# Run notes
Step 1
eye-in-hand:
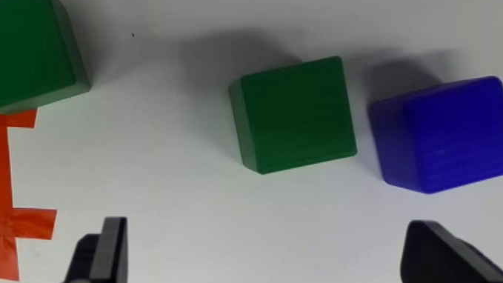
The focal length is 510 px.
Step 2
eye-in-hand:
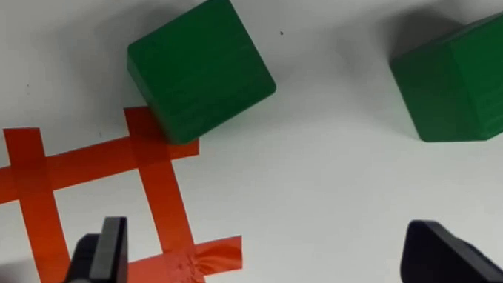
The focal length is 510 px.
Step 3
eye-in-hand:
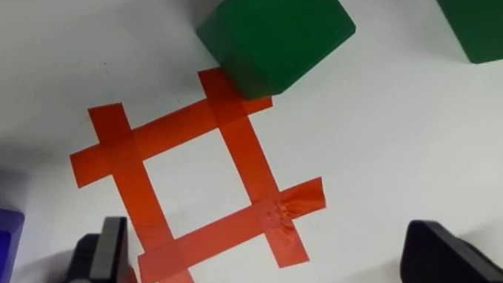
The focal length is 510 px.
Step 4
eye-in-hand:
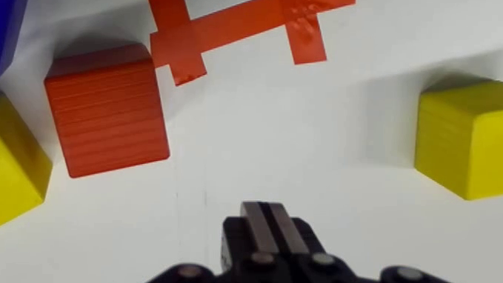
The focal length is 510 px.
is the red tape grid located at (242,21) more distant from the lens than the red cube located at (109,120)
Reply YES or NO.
YES.
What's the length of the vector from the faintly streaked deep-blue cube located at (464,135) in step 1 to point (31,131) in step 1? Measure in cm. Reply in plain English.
Just about 22.9 cm.
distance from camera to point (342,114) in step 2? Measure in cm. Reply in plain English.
Its depth is about 29.1 cm.
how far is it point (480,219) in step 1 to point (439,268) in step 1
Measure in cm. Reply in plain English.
That's roughly 19.8 cm.
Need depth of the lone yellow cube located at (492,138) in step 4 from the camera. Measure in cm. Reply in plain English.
Depth: 28.4 cm.
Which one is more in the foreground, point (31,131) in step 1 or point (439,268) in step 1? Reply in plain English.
Point (439,268) in step 1 is nearer.
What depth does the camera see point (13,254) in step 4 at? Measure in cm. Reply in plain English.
I'd say 28.3 cm.
